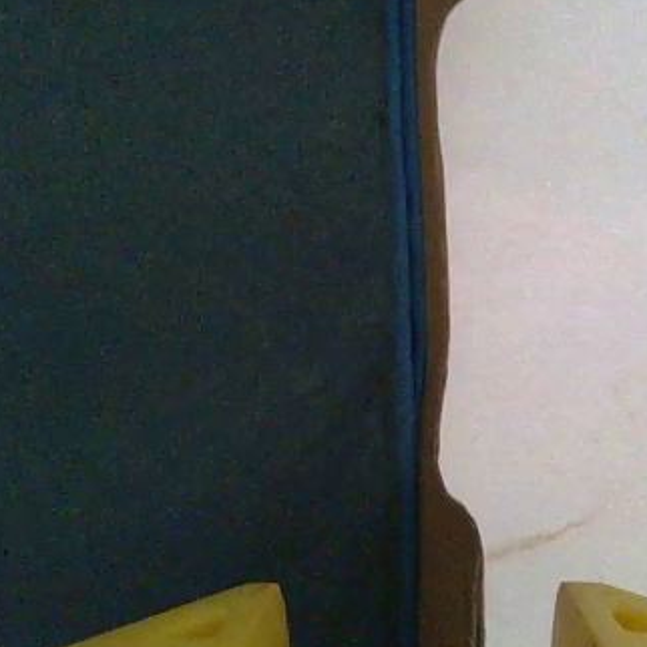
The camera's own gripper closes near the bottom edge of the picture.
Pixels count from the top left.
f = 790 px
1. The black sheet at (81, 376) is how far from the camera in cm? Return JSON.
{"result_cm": 12.9}
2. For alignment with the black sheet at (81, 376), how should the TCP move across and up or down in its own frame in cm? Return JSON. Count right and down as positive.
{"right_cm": -5.5, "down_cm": -0.9}
